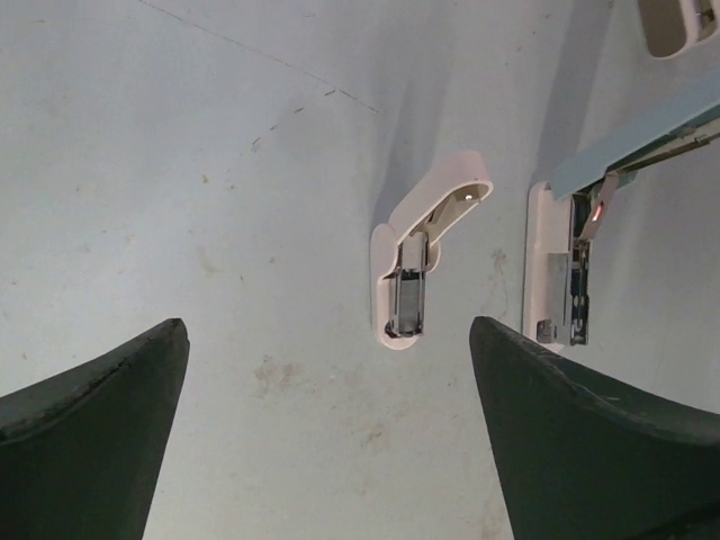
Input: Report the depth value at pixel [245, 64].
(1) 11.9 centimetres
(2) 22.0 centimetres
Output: (2)
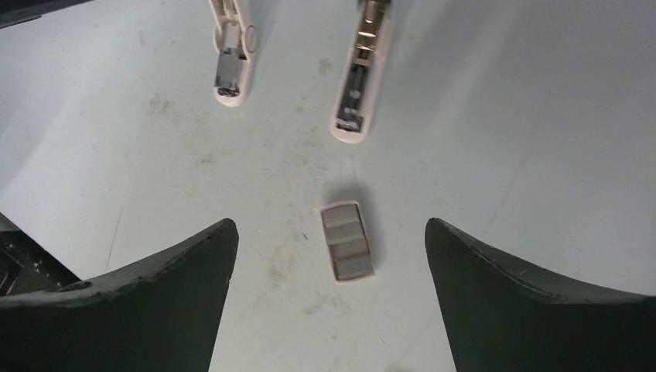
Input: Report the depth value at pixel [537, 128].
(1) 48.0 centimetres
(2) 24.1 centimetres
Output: (2)
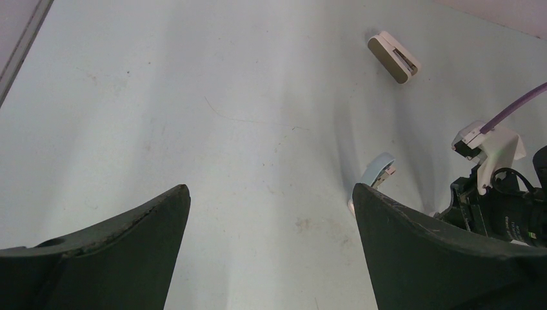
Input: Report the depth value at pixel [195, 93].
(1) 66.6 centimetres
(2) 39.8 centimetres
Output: (2)
